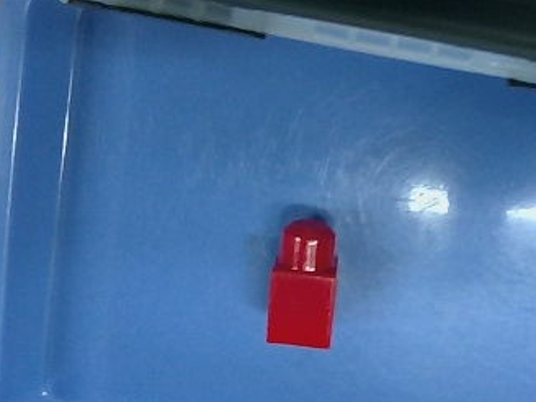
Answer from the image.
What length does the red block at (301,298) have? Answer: Roughly 60 mm at its longest.
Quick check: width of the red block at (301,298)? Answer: I'd say 30 mm.
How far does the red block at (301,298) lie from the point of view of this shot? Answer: Looks like 355 mm.
